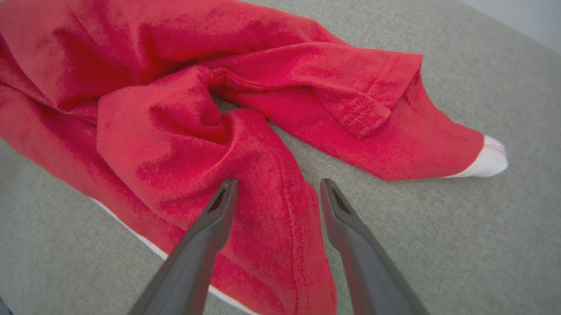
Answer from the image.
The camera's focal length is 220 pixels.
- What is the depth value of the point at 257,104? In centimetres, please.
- 13.5cm
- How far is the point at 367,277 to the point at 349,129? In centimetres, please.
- 8.4cm
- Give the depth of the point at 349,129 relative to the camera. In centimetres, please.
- 12.5cm
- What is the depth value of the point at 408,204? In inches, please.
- 5.2in
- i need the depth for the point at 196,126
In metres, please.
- 0.111m
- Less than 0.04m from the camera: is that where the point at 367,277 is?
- no
